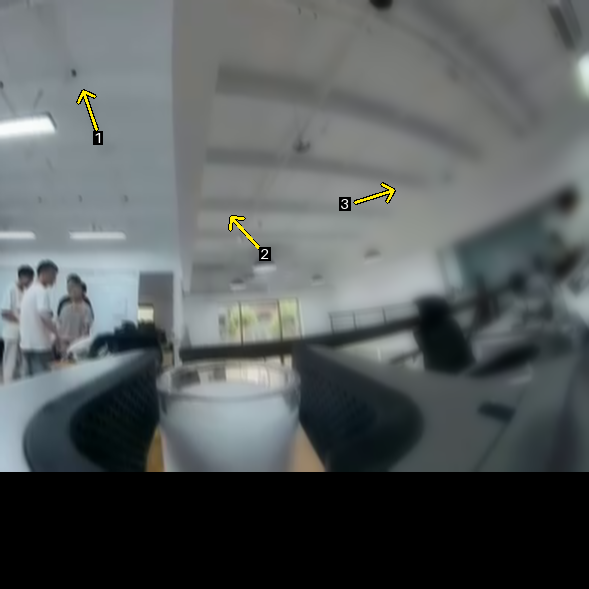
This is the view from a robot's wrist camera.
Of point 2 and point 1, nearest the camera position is point 1.
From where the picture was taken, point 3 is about 580cm away.
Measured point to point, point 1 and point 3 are 642cm apart.
